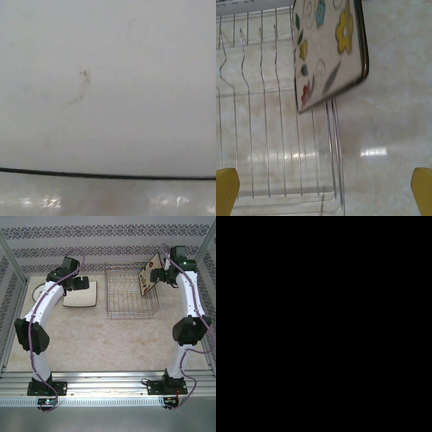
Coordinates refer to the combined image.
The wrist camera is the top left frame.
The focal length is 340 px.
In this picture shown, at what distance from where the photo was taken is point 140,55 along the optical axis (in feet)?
1.080

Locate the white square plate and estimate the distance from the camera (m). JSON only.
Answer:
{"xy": [97, 61], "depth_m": 0.328}

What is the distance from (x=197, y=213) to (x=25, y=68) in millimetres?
213

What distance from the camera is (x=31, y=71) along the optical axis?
32.1 centimetres

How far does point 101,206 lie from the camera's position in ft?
1.047

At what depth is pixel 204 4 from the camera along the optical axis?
0.330m

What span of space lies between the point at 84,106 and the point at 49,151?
5.2 cm

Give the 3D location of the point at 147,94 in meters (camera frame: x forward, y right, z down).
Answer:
(0.321, 0.038, -0.013)

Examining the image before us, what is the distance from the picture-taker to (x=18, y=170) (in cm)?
29.2

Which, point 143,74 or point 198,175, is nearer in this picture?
point 198,175

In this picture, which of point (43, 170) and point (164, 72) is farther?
point (164, 72)

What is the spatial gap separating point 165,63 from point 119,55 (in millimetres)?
45

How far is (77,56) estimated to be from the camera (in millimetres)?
328

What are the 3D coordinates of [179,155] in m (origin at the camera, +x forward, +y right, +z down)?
(0.304, 0.065, 0.043)

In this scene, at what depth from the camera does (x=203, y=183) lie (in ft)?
1.060

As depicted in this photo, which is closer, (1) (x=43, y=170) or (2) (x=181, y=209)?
(1) (x=43, y=170)

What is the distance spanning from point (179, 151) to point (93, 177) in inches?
3.18

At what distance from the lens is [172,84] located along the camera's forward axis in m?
0.322
